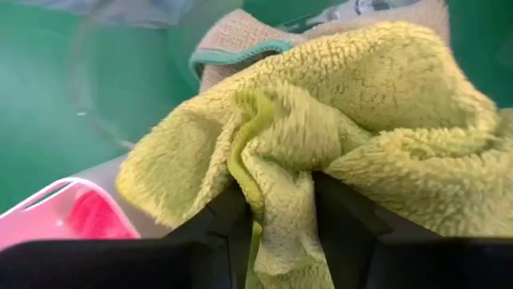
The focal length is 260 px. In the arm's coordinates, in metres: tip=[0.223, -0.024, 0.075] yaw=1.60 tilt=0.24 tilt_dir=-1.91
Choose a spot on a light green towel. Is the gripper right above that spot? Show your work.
Light green towel: pixel (337, 137)
Where the gripper would land: (280, 188)
Error right in the picture ≈ 0.020 m
Error up in the picture ≈ 0.024 m
Picture right, in the arm's axes = (cos(yaw), sin(yaw)) = (cos(1.60), sin(1.60)) = (-0.029, 1.000)
Picture up, in the arm's axes = (-sin(yaw), cos(yaw)) = (-1.000, -0.029)
Move = error right × picture right + error up × picture up = 0.020 × (-0.029, 1.000) + 0.024 × (-1.000, -0.029) = (-0.025, 0.019) m
Goal = tip + move = (0.223, -0.024) + (-0.025, 0.019) = (0.198, -0.005) m
Distance to move = √((-0.025)² + 0.019²) = 0.031 m
Lined up (within 0.02 m)? 0.031 ≥ 0.02, so no
